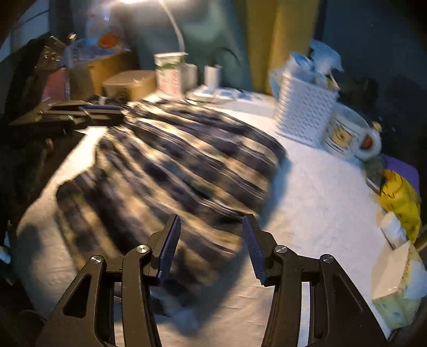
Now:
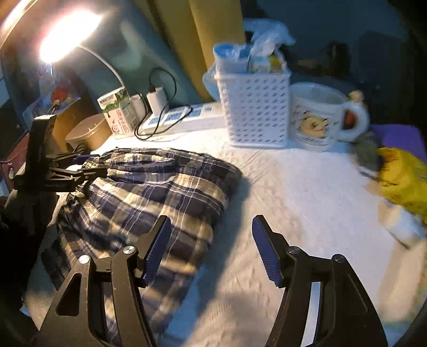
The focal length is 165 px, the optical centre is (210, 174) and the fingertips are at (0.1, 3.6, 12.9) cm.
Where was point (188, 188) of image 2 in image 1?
[253, 150]
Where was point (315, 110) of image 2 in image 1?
[346, 127]
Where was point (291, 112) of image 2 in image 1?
[329, 122]
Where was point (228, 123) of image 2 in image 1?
[281, 115]
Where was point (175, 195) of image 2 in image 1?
[242, 152]
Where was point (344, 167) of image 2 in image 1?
[356, 176]
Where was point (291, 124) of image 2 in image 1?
[326, 131]
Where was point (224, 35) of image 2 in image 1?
[294, 43]
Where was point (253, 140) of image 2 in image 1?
[295, 134]
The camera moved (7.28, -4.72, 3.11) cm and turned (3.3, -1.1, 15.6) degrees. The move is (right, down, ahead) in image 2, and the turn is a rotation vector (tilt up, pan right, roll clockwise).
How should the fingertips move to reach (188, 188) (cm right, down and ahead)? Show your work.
In image 1: (253, 150)
Lens distortion: small
Without the rotation = (253, 150) rotated by (-3.3, 1.1, -15.6) degrees = (249, 148)
Disparity in x = 249 - 188 = 61 px
Pixels from centre = 249 - 210 = 39 px
Depth = (focal length × move right - pixels from centre × move ahead) / disparity = (165 × 7.28 - 39 × 3.11) / 61 = (1201.2 - 121.29) / 61 = 1079.91 / 61 = 17.7 cm
Right of the camera = (x - centre x) × depth / focal length = (188 - 210) × 17.7 / 165 = -2.4 cm
Down from the camera = (y - centre y) × depth / focal length = (188 - 174) × 17.7 / 165 = 1.5 cm
From the fingertips = (right, down, depth) - fingertips = (-2.4, 1.5, 17.7) - (0.1, 3.6, 12.9) = (-2.5, -2.1, 4.8) cm
Is that point where the fingertips would close? no
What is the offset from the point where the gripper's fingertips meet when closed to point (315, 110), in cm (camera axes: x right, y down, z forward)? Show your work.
In image 1: (346, 127)
Lens distortion: too large to triangulate
Depth ≈ 17.3 cm
Right of the camera ≈ 13.9 cm
Down from the camera ≈ -8.3 cm
From the fingertips = (right, down, depth) - fingertips = (13.9, -8.3, 17.3) - (0.1, 3.6, 12.9) = (13.8, -11.9, 4.4) cm
Is that point where the fingertips would close? no
